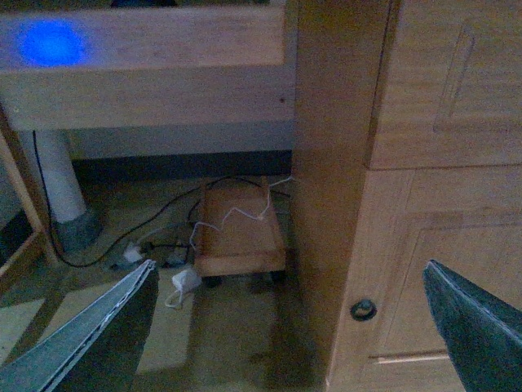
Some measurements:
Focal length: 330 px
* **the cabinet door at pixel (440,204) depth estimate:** 40.9 centimeters.
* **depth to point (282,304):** 85.7 centimeters.
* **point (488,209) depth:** 40.5 centimeters.
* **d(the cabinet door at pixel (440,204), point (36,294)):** 107.2 centimeters.
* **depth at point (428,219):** 41.8 centimeters.
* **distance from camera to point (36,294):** 94.4 centimeters.
